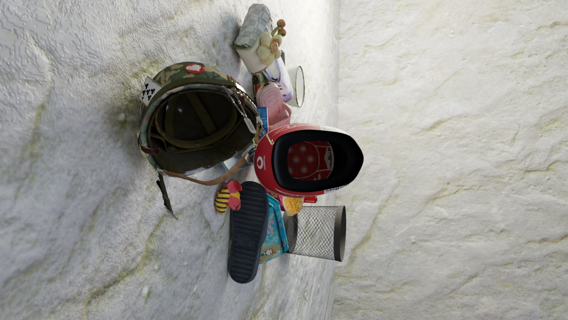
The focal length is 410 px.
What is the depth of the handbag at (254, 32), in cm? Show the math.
Edge pixels: (257, 3), (251, 73)
Physical size across the view ≈ 18.5 cm
Size in pixels = √((257 − 251)² + (73 − 3)²) = 70 px
Distance from the camera = focal length × physical size ÷ size in pixels = 410 × 18.5 ÷ 70 = 108.4 cm
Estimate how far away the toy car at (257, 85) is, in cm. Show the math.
Edge pixels: (256, 73), (260, 106)
Physical size across the view ≈ 10.1 cm
Size in pixels = √((260 − 256)² + (106 − 73)²) = 33 px
Distance from the camera = focal length × physical size ÷ size in pixels = 410 × 10.1 ÷ 33 = 125.5 cm
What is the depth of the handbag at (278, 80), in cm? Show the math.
Edge pixels: (271, 64), (291, 98)
Physical size across the view ≈ 12.5 cm
Size in pixels = √((291 − 271)² + (98 − 64)²) = 39 px
Distance from the camera = focal length × physical size ÷ size in pixels = 410 × 12.5 ÷ 39 = 131.4 cm
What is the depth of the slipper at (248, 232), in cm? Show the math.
Edge pixels: (250, 181), (245, 283)
Physical size across the view ≈ 27.0 cm
Size in pixels = √((250 − 245)² + (283 − 181)²) = 102 px
Distance from the camera = focal length × physical size ÷ size in pixels = 410 × 27.0 ÷ 102 = 108.5 cm
